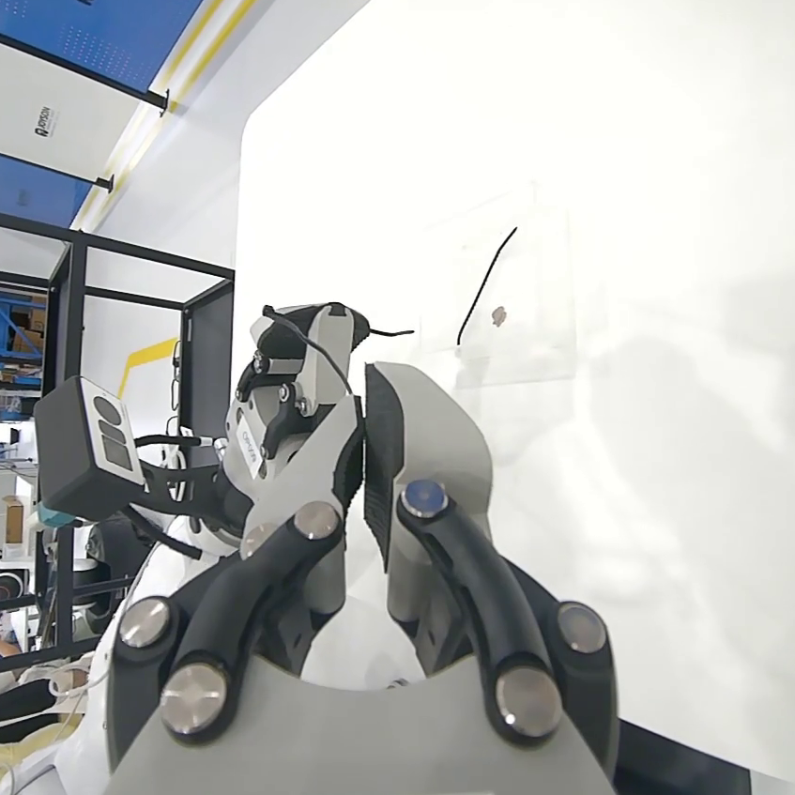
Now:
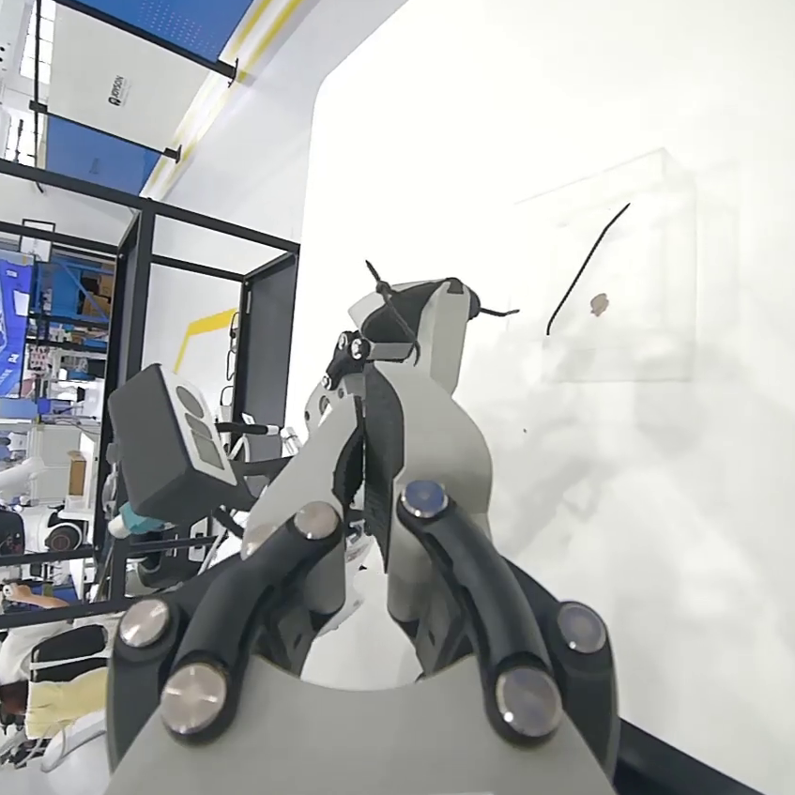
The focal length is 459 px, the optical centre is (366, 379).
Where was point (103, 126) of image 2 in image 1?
[30, 157]
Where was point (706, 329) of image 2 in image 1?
[581, 333]
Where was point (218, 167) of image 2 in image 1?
[152, 197]
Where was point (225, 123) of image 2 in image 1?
[158, 153]
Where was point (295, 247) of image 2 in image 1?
[231, 274]
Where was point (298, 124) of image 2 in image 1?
[235, 151]
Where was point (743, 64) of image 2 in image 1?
[599, 106]
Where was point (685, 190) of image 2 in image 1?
[559, 214]
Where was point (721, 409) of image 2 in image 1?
[597, 401]
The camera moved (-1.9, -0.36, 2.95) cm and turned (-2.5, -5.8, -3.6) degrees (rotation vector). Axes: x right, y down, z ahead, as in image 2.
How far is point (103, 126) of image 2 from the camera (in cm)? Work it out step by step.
In image 1: (30, 157)
Lens distortion: too large to triangulate
Estimated depth ≈ 359.9 cm
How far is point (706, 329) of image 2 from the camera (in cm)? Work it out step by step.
In image 1: (581, 333)
Lens distortion: too large to triangulate
Estimated depth ≈ 23.6 cm
